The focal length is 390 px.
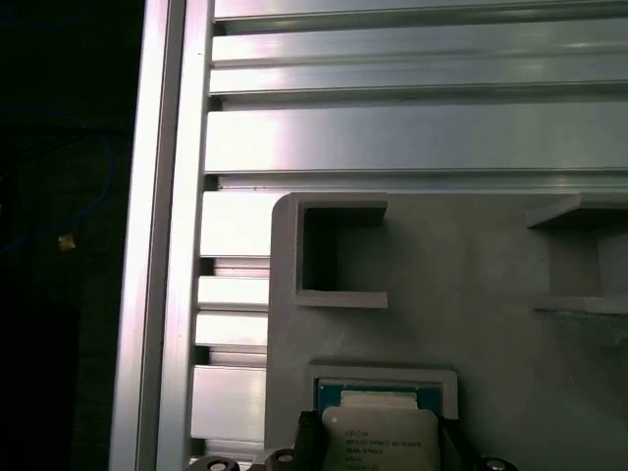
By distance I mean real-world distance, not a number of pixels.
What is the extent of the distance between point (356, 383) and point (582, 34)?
7.20 inches

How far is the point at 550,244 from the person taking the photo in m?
0.16

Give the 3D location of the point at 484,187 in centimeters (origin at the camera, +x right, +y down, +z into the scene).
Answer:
(7.5, -2.3, 17.1)

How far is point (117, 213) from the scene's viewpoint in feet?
3.54

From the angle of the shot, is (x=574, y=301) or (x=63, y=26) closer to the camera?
(x=574, y=301)

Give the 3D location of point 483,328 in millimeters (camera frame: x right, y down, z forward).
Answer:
(68, 35, 156)

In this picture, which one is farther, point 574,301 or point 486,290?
point 486,290

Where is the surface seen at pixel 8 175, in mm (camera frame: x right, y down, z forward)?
(-834, -178, 1046)

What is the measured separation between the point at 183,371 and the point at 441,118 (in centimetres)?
16.3

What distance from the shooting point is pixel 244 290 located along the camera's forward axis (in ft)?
0.57

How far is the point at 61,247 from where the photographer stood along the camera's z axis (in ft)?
3.56

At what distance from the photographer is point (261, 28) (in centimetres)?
19.2

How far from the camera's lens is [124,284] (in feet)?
0.59

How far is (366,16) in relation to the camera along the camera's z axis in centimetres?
18.6

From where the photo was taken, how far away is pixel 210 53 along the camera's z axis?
0.629ft

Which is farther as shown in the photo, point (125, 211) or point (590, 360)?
point (125, 211)

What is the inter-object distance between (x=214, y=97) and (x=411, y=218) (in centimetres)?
11.1

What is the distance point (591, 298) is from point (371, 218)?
7.7cm

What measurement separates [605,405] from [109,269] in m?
1.14

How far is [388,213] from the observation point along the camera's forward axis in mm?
166

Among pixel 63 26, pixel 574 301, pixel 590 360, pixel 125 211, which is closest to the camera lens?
pixel 574 301

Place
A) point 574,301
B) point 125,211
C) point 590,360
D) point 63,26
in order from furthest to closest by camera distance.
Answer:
point 63,26
point 125,211
point 590,360
point 574,301

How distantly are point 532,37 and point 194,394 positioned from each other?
8.74 inches
